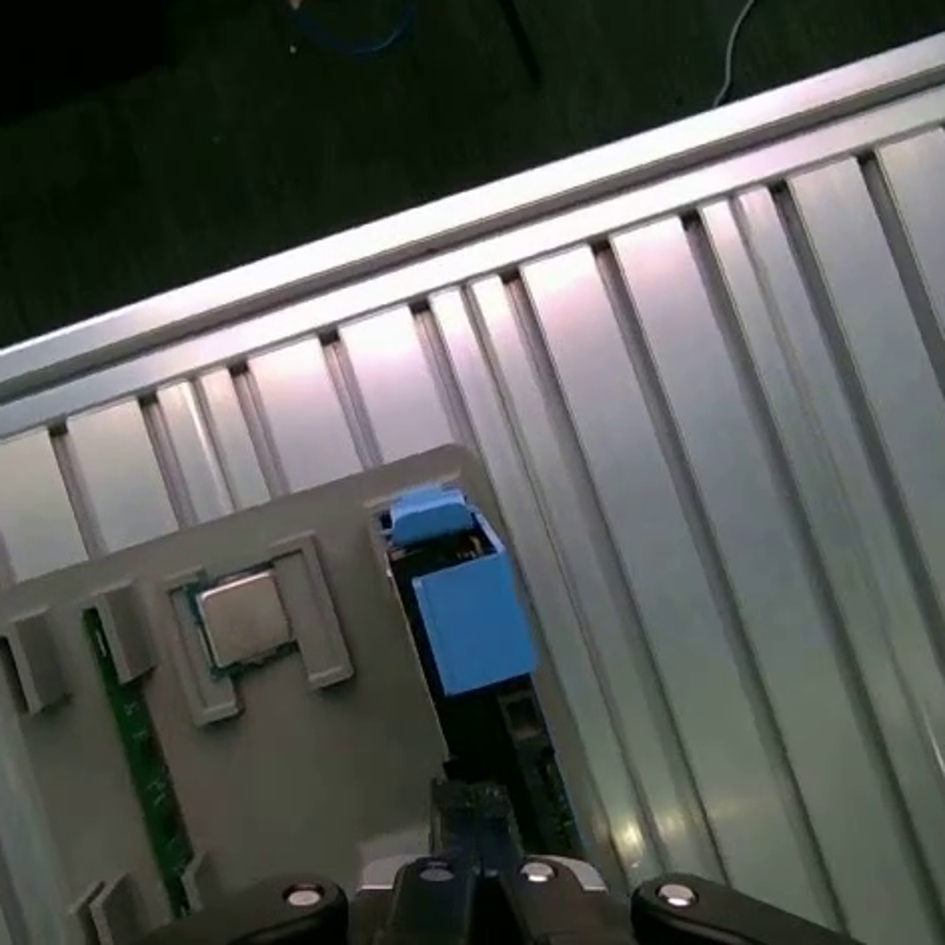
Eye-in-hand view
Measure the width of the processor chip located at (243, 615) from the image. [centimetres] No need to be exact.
about 3 centimeters
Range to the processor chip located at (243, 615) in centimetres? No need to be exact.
about 31 centimeters
